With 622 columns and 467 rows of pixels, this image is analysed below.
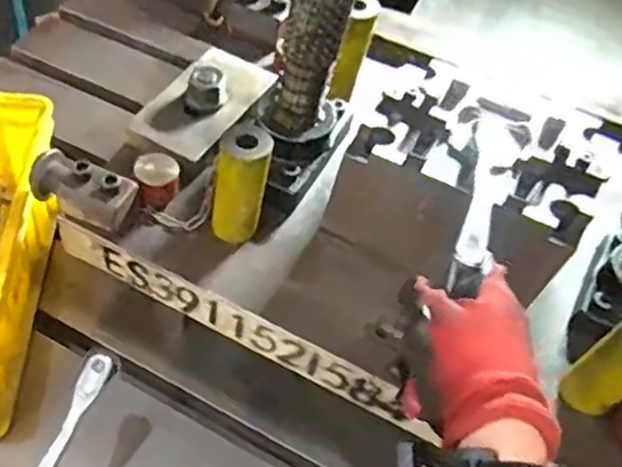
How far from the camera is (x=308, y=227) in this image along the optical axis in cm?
61.6

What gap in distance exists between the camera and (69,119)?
81.0cm

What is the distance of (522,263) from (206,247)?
0.825 feet

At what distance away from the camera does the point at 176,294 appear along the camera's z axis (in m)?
0.561

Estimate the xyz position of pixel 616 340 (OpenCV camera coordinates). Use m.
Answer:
(0.203, 0.079, 0.500)

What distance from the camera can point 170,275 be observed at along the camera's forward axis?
55.4 cm

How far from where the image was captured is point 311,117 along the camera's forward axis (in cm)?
60.6

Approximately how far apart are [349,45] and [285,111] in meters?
0.100

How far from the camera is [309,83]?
0.586m

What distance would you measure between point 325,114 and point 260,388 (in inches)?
10.62

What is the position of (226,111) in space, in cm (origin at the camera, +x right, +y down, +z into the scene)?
(-8.6, -11.2, 65.2)

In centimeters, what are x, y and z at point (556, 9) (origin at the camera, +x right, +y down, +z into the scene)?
(40.3, -37.0, 137.6)

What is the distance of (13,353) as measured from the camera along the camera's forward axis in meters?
0.562

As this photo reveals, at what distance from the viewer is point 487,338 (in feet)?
1.209

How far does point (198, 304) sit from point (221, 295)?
3.0 centimetres

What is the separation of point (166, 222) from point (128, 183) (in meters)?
0.050

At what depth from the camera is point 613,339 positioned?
50.2 centimetres
